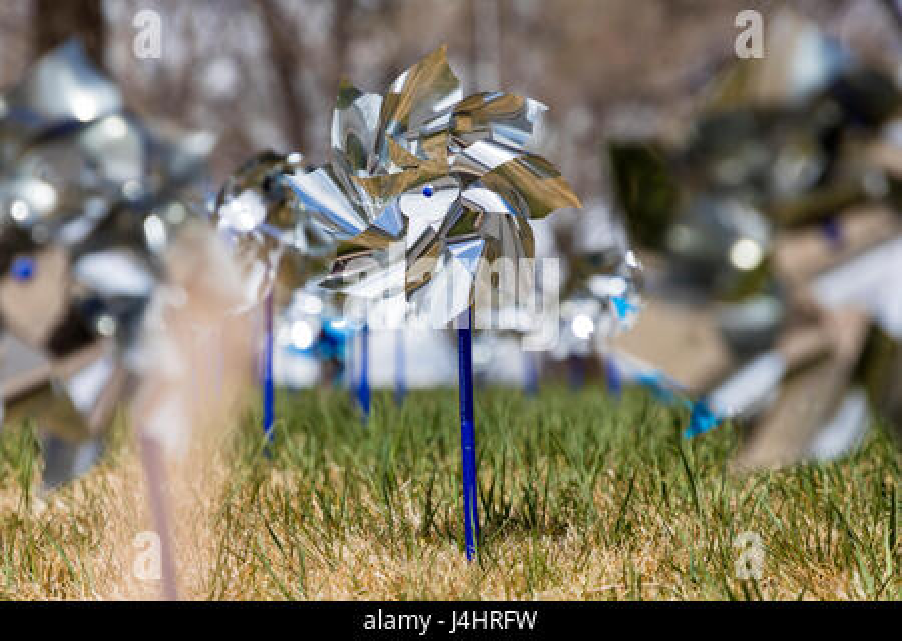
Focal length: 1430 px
1. How much distance separates the camera from the blue plastic stick at column 468, row 435?
Around 937 mm.
2. Estimate the distance between the camera and the pinwheel at column 431, row 209.
922 mm from the camera.
3. What's the actual width across the pinwheel at column 431, row 209?
Maybe 168 mm.
4. I'd like to know the width of the blue plastic stick at column 468, row 435.
Something like 8 mm.
5. Give the 3D distance separating the blue plastic stick at column 468, row 435 and the pinwheel at column 431, row 209.
149 mm or so.
